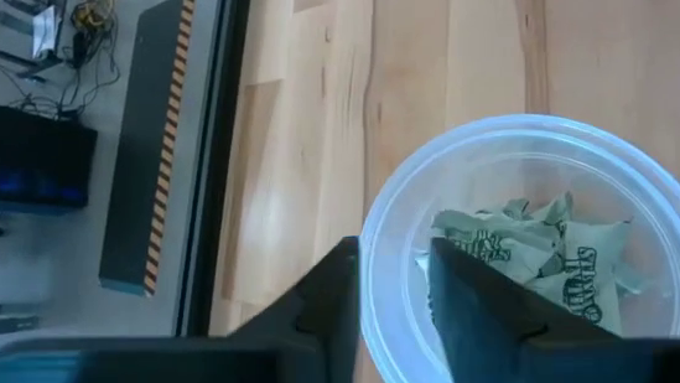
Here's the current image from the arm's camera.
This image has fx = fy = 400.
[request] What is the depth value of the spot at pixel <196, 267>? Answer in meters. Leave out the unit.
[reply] 0.312
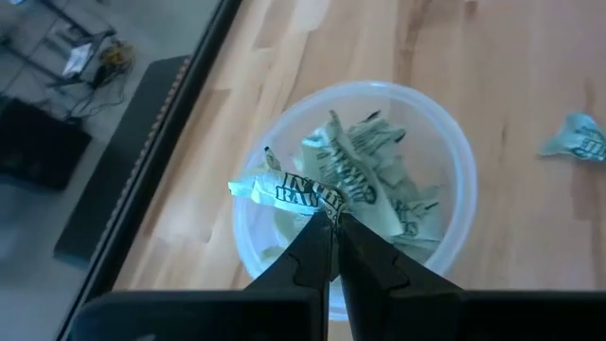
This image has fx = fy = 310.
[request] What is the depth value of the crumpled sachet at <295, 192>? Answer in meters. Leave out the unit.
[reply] 0.110
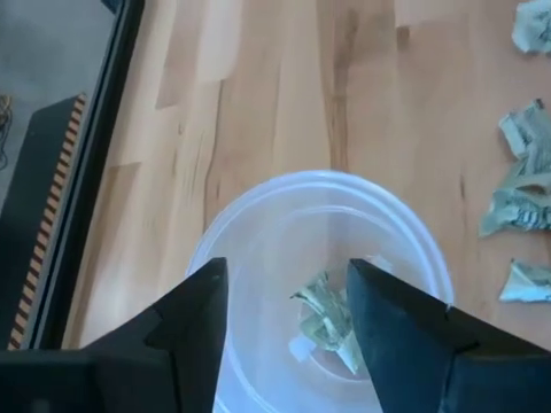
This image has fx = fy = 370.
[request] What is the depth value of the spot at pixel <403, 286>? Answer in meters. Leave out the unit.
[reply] 0.087
